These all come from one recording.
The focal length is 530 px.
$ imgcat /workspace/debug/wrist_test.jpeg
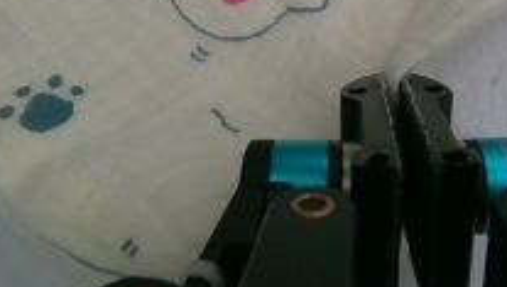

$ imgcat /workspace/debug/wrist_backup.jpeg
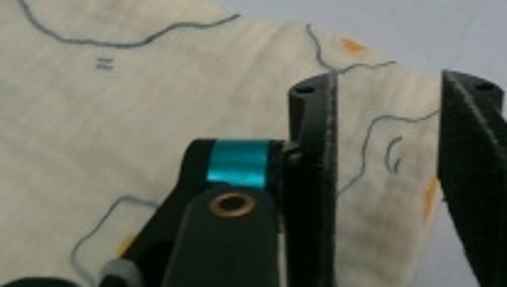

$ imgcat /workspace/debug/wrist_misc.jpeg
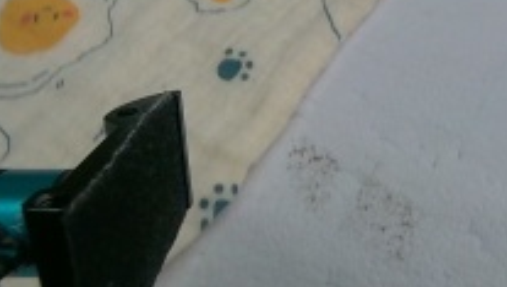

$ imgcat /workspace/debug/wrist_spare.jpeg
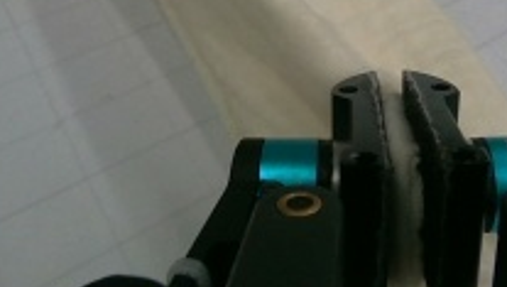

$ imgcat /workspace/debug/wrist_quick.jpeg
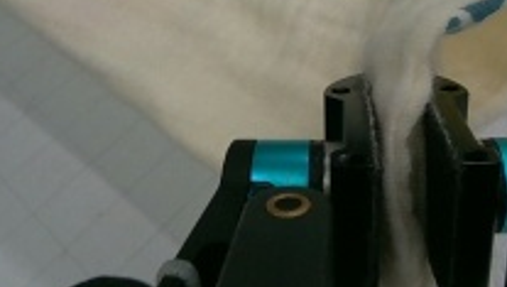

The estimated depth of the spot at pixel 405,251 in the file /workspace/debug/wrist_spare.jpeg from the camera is 8.5 cm.
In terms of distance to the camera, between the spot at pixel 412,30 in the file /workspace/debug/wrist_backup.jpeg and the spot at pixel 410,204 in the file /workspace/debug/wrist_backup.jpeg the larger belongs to the spot at pixel 412,30 in the file /workspace/debug/wrist_backup.jpeg.
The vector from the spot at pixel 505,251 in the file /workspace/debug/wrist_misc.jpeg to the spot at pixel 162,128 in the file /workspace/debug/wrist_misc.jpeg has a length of 11.4 cm.
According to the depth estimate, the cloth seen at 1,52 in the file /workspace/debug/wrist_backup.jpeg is 16.9 cm from the camera.
